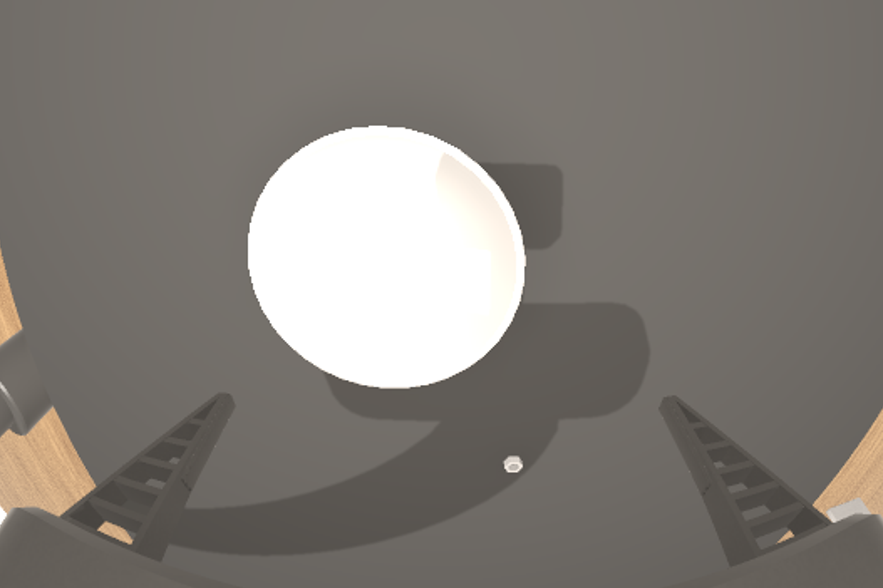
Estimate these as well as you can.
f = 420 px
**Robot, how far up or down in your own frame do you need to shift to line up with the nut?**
down: 13.5 cm

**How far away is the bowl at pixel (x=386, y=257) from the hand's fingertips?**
9.5 cm

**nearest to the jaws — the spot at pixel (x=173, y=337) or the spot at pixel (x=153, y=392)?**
the spot at pixel (x=173, y=337)

